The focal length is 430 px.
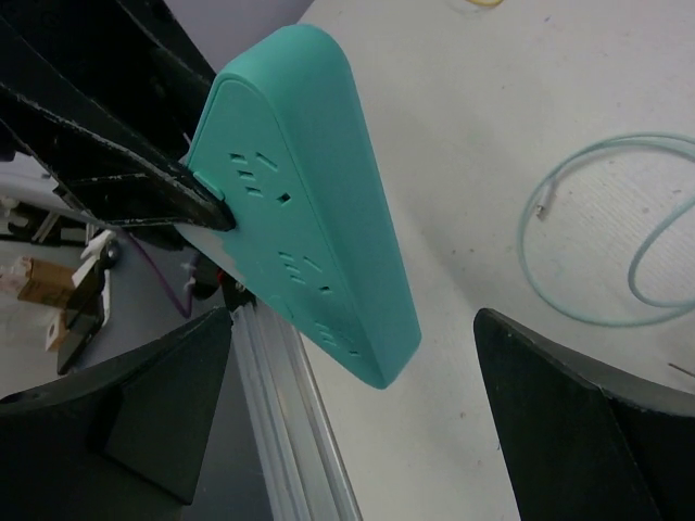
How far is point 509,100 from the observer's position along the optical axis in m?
0.349

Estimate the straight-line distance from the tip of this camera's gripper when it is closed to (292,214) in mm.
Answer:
42

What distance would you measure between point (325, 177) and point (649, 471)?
0.096 meters

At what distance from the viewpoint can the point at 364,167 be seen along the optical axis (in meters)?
0.130

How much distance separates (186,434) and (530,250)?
26.2 centimetres

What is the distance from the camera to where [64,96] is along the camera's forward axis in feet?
0.491

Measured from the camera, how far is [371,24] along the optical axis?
503 mm

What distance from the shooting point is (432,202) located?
1.217ft

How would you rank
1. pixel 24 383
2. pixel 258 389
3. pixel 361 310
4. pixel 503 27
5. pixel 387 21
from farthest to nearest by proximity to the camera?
pixel 24 383
pixel 387 21
pixel 258 389
pixel 503 27
pixel 361 310

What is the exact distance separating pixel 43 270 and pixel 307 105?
101.0 cm

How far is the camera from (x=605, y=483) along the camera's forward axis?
0.235ft

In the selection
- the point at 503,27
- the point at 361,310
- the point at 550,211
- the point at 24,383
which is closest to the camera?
the point at 361,310

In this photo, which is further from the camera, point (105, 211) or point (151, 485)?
point (105, 211)

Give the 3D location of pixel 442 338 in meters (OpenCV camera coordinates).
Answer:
(0.066, 0.054, 0.328)

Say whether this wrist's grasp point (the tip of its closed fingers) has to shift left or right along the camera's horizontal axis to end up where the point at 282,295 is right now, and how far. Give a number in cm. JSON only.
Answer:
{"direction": "left", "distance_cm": 3.1}

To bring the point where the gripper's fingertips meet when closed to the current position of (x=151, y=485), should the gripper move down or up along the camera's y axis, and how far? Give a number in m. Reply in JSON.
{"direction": "down", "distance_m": 0.030}

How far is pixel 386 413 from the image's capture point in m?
0.340

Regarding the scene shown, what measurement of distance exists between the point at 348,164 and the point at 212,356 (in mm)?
71

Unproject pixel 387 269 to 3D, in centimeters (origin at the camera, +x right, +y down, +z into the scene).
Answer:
(1.1, 0.1, 15.8)

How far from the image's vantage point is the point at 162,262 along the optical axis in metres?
0.677

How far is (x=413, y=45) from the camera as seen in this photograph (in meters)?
0.446

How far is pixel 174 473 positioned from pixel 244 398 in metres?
0.366

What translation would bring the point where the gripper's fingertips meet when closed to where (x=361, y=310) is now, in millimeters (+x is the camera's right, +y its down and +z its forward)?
(3, -2, 7)

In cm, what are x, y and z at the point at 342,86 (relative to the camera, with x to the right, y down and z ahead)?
(-0.4, -4.8, 11.3)

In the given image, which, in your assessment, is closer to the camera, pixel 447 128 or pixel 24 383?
pixel 447 128

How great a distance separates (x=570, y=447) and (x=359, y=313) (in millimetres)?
86

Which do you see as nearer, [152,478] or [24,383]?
[152,478]
